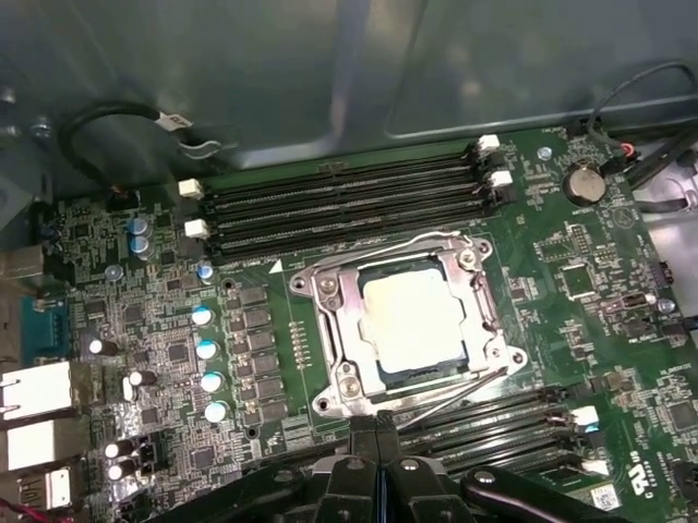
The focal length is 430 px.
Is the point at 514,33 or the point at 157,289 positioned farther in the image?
the point at 157,289

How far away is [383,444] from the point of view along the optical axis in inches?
5.08

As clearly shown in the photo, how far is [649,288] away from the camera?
0.22 metres

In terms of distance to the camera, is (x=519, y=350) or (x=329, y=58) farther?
(x=519, y=350)

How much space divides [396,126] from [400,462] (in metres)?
0.16

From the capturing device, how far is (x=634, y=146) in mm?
268

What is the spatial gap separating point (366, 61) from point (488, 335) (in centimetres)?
13.1

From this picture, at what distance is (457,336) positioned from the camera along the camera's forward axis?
198 millimetres

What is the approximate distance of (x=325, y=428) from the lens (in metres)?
0.19

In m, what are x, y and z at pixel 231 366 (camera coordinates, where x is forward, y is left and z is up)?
(0.191, 0.051, -0.044)

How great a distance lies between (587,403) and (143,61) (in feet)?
0.74

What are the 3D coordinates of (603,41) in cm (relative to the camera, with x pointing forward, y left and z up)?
(18.4, -11.1, 9.7)

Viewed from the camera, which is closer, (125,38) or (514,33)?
(125,38)

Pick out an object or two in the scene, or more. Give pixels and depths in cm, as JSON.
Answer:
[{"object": "cpu cover", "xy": [480, 328], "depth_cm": 20.1}]

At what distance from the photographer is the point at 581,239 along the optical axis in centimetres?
22.7

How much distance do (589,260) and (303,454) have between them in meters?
0.17

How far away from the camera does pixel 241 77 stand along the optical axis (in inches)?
6.35

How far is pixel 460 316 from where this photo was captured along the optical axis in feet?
0.66
